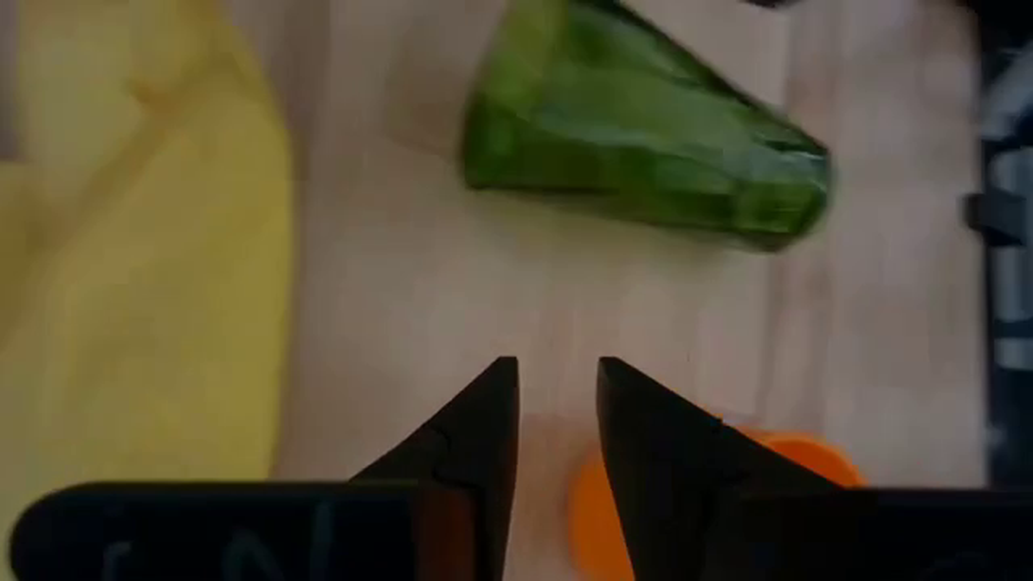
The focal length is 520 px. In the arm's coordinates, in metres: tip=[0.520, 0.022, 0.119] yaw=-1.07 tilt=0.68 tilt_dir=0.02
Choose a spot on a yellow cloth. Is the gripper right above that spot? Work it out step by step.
Yellow cloth: pixel (146, 188)
Going straight down, the gripper lands at: (445, 406)
Offset right in the image ~ -0.105 m
Offset up in the image ~ 0.063 m
Image right, in the arm's axes = (cos(yaw), sin(yaw)) = (cos(-1.07), sin(-1.07)) = (0.480, -0.877)
Image up, in the arm's axes = (-sin(yaw), cos(yaw)) = (0.877, 0.480)
Move = offset right * image right + offset up * image up = -0.105 * (0.480, -0.877) + 0.063 * (0.877, 0.480) = (0.005, 0.122) m
New position = tip + move = (0.520, 0.022) + (0.005, 0.122) = (0.525, 0.144) m
Distance to move = sqrt(0.005**2 + 0.122**2) = 0.122 m
Lined up (within 0.02 m)? 0.122 >= 0.02, so no
